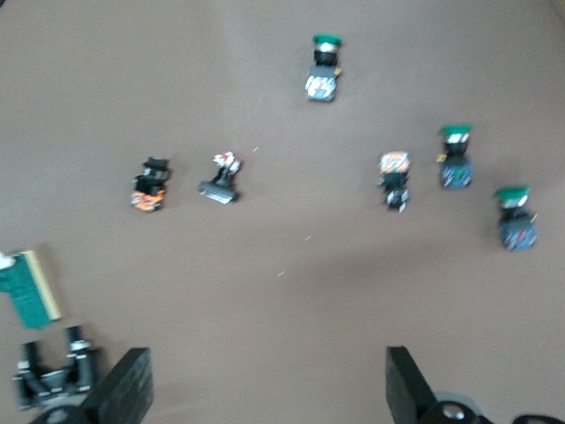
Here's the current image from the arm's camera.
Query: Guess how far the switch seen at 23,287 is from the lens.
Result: Approximately 24.7 inches.
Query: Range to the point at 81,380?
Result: Approximately 24.5 inches.
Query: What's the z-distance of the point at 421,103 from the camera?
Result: Approximately 20.2 inches.
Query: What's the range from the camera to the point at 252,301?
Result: Approximately 23.8 inches.
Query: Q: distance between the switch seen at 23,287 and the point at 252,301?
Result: Approximately 14.1 inches.
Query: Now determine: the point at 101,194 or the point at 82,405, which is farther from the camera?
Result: The point at 101,194.
